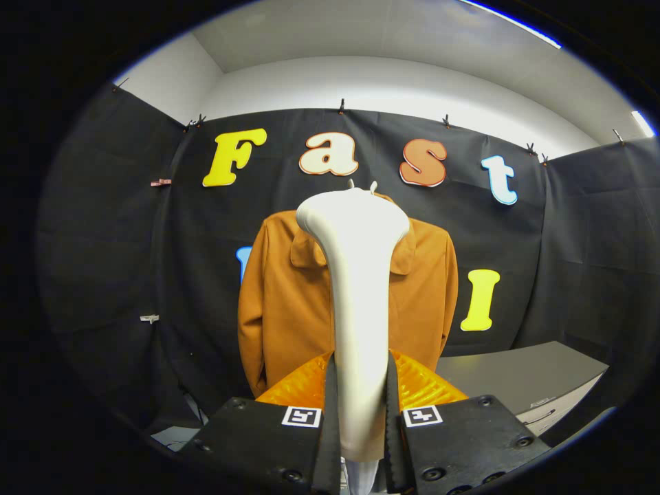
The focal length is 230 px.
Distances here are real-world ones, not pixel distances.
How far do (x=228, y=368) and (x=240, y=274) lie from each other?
1.645 feet

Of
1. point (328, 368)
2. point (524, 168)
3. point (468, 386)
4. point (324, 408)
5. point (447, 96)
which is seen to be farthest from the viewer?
point (447, 96)

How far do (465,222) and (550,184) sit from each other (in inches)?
26.83

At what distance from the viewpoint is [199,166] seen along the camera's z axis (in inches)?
33.97

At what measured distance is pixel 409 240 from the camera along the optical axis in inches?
15.59

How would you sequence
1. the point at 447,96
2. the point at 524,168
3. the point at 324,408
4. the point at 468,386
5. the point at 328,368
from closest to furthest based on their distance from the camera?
the point at 324,408
the point at 328,368
the point at 468,386
the point at 524,168
the point at 447,96

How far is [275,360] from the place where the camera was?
376 millimetres

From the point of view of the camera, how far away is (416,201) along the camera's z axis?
813mm

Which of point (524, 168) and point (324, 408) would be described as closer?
point (324, 408)

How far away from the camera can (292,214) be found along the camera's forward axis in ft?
1.479

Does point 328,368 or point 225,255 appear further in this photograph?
point 225,255

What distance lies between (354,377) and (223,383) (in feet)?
3.588

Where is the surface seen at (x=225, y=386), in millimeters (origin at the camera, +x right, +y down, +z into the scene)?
(-536, 734, 791)

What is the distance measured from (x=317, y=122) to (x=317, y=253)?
805 mm

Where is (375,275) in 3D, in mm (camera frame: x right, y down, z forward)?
(24, 17, 119)

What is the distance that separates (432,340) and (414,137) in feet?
2.936

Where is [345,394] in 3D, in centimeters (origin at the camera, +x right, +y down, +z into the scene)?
(0.5, 9.4, 10.1)

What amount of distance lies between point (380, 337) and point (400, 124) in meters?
1.031

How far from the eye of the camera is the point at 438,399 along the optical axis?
6.8 centimetres

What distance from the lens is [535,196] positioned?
2.419 ft

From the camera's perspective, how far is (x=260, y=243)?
0.433 metres

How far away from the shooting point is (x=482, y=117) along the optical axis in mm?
805

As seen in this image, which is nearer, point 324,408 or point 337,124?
point 324,408
